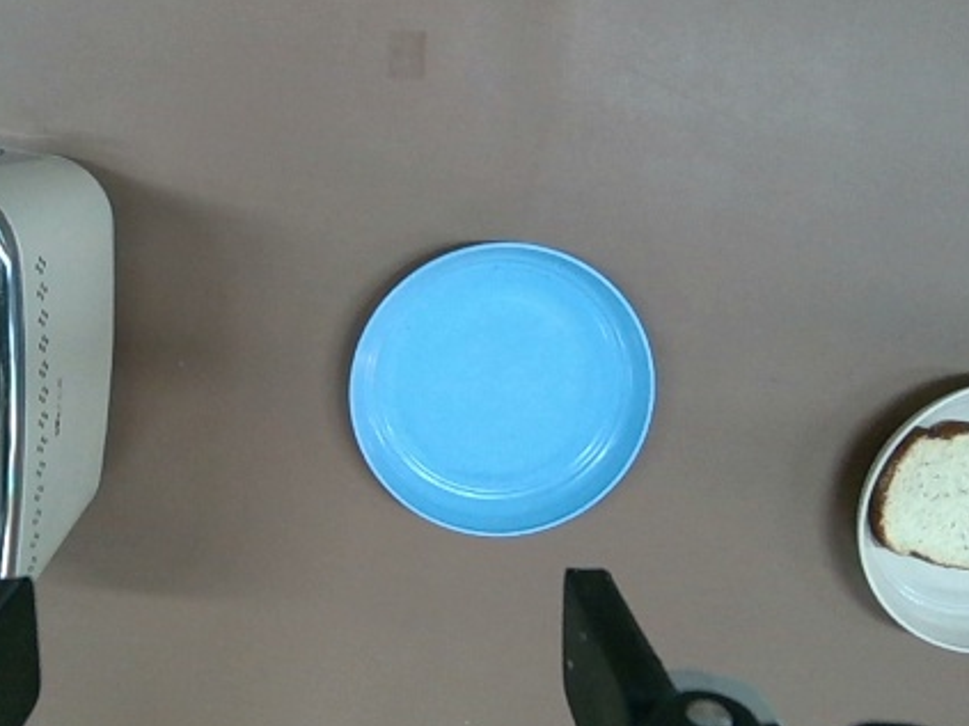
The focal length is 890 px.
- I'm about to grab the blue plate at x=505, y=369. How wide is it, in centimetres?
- 19.8 centimetres
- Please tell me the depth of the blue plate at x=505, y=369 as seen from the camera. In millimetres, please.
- 592 millimetres
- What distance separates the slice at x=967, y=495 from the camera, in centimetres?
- 59.2 centimetres
